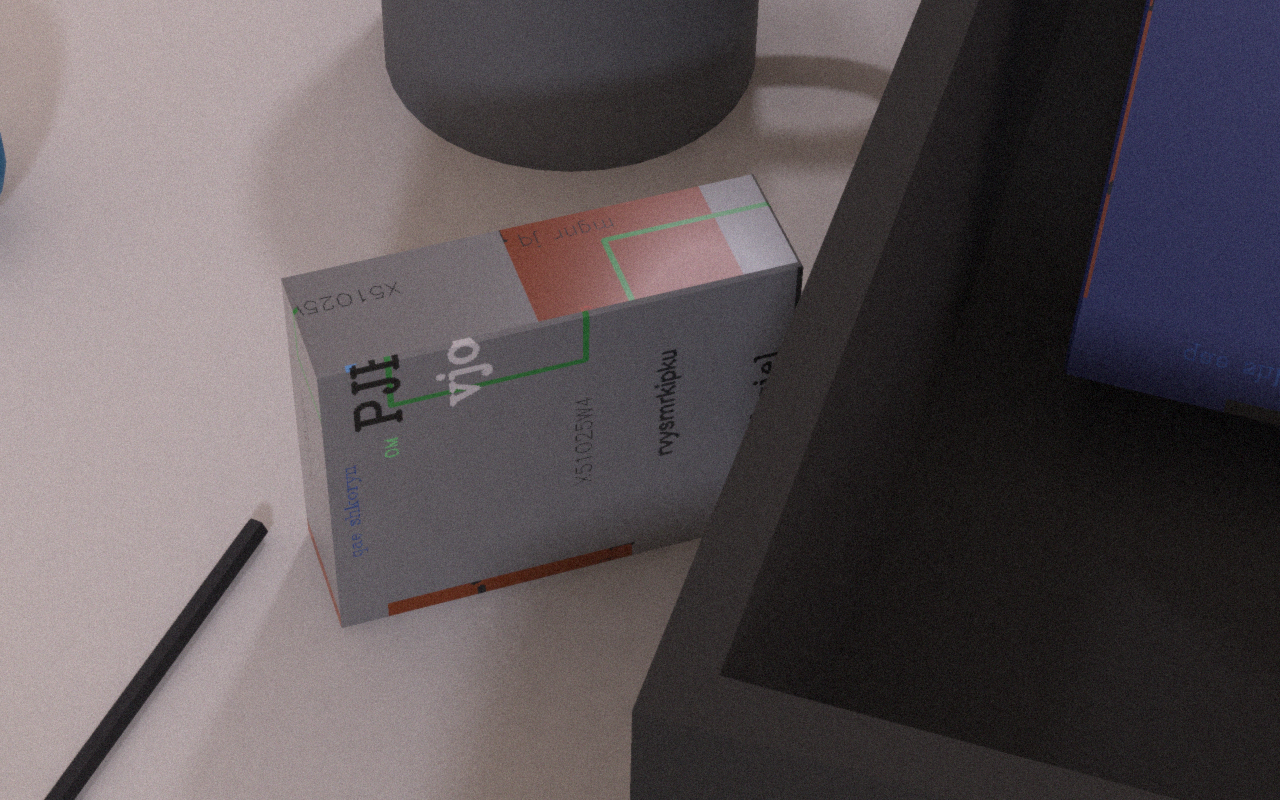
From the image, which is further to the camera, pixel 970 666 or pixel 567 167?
pixel 567 167

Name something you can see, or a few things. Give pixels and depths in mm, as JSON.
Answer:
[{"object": "box", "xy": [532, 393], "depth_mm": 518}]

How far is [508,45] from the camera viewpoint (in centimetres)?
61.6

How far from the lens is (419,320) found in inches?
19.92

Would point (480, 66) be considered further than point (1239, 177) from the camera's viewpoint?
Yes

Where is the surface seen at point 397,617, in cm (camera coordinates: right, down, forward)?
(-4.8, 4.3, 55.2)

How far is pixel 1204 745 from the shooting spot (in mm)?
531

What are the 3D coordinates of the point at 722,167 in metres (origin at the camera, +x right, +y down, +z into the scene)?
(0.019, -0.053, 0.643)

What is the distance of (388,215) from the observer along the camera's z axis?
630 mm

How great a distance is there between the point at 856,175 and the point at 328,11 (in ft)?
0.812

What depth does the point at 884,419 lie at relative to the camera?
512 mm

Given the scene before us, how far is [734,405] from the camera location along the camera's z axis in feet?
1.772

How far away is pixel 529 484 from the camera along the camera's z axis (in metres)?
0.537

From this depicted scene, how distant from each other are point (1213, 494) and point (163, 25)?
0.275 meters

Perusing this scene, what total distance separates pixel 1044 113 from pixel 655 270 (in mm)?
170

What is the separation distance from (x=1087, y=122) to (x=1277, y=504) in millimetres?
119

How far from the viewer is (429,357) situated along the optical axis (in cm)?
50.2

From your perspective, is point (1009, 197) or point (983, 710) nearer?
point (983, 710)
